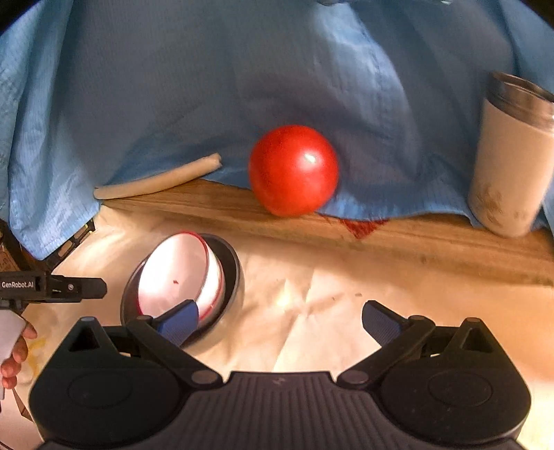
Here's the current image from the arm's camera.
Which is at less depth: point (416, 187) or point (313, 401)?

point (313, 401)

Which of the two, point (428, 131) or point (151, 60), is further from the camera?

point (151, 60)

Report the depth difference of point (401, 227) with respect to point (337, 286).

about -53 millimetres

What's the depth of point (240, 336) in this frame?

about 212 millimetres

